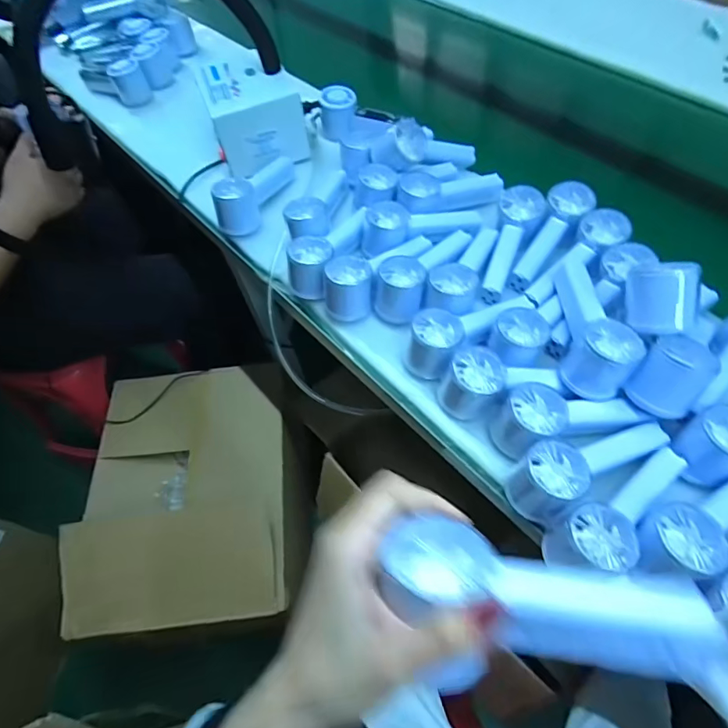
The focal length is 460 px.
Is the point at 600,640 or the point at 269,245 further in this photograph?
the point at 269,245

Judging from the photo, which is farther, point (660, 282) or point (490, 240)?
point (490, 240)

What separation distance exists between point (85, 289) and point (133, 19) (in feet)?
1.76

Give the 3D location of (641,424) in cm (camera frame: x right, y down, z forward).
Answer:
(26.3, 5.7, 43.9)

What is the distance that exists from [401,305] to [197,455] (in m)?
0.58

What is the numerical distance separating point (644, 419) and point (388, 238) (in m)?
0.35

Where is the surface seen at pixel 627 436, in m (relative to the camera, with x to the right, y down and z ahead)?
(0.245, 0.067, 0.431)

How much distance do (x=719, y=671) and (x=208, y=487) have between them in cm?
82.1

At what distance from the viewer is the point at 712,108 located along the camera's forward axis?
80.2 centimetres

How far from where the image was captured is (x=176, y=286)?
1094 mm

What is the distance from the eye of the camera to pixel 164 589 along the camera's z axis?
0.82 metres

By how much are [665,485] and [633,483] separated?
0.113 feet

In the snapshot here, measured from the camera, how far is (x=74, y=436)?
3.917 ft

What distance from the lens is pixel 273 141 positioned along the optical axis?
0.68m

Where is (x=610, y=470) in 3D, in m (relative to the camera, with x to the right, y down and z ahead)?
(0.214, 0.092, 0.402)

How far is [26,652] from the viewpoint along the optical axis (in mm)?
852

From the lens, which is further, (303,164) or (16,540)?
(16,540)

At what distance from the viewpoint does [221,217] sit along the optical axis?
629 millimetres

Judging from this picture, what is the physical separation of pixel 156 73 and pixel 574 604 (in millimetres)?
1020

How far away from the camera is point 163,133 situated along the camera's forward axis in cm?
87.6

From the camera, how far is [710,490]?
1.341 feet

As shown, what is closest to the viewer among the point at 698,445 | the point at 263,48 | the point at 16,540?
the point at 698,445

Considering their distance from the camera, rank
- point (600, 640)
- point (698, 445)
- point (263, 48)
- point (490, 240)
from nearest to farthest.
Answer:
1. point (600, 640)
2. point (698, 445)
3. point (490, 240)
4. point (263, 48)
